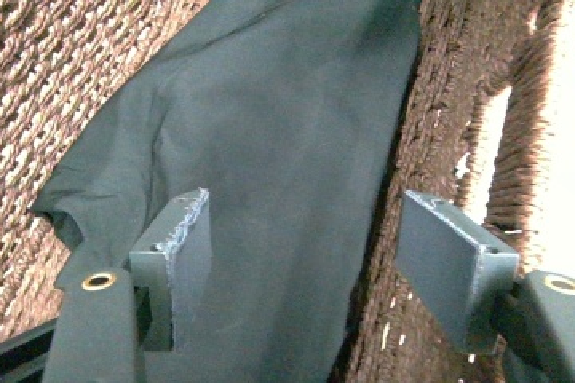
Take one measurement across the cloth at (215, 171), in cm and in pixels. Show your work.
Real span ≈ 20.4 cm
Edges: (81, 137), (373, 212)
Span in pixels = √((373 - 81)² + (212 - 137)²) = 301 px
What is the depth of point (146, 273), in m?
0.071
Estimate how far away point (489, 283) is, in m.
0.071
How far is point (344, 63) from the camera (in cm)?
21.8
